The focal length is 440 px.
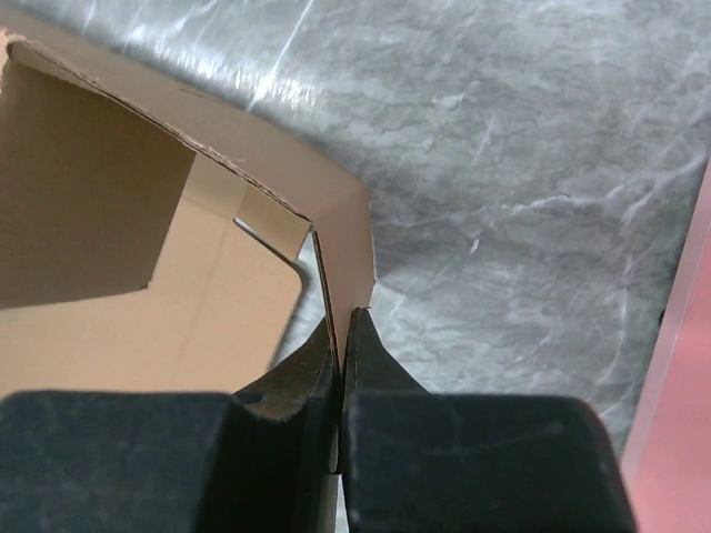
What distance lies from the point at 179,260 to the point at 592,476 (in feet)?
0.944

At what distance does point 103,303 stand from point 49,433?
1.017 ft

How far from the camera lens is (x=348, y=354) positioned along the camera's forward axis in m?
0.101

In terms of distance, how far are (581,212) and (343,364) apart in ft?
0.690

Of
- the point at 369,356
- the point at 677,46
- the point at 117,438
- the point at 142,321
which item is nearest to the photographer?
the point at 117,438

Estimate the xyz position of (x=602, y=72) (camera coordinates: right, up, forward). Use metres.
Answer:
(0.129, 0.103, 0.233)

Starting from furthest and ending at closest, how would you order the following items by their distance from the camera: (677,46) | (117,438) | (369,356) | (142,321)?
(142,321)
(677,46)
(369,356)
(117,438)

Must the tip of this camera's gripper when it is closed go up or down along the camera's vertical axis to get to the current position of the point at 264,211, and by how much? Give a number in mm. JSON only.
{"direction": "up", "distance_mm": 51}

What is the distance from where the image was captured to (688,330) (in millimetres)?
237

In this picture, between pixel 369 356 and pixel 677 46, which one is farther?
pixel 677 46

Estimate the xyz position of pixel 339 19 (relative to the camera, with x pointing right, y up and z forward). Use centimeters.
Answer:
(-1.3, 13.5, 23.8)

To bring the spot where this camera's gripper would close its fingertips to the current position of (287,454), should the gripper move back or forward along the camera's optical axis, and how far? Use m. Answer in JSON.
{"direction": "back", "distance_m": 0.099}

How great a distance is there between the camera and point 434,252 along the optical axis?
0.871ft

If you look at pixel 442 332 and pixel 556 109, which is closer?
pixel 556 109

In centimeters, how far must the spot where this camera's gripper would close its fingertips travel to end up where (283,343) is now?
15.3

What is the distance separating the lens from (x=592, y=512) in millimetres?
29

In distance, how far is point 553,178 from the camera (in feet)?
0.816

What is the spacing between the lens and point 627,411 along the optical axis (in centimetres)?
28.0

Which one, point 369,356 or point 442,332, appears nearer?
point 369,356

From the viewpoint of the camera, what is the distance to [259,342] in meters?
0.292

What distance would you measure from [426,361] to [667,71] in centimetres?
21.2

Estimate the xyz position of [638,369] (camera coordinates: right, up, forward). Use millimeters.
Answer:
(173, -66, 272)

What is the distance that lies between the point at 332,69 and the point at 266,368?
7.63 inches

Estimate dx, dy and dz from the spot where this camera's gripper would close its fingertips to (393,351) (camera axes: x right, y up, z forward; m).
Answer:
(0.025, -0.038, 0.135)

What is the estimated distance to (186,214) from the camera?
0.898ft

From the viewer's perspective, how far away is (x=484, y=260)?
0.264 metres

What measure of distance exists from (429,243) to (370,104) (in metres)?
0.088
